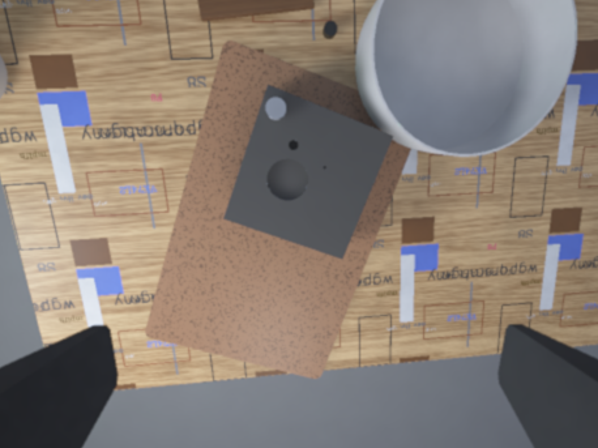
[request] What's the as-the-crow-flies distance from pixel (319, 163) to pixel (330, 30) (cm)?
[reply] 18
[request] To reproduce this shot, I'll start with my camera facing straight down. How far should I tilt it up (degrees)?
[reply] 14
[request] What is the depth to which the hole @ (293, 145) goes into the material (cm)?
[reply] 1
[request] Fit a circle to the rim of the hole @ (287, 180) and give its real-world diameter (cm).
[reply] 5
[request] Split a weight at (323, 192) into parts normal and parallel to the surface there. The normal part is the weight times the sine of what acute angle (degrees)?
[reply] 90
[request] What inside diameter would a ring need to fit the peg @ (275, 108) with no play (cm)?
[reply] 2
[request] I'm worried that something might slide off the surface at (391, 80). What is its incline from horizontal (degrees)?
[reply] 0
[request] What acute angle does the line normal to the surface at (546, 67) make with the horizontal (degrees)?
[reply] 1
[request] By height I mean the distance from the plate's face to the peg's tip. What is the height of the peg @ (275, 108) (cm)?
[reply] 4
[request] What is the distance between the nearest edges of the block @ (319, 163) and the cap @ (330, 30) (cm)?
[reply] 9
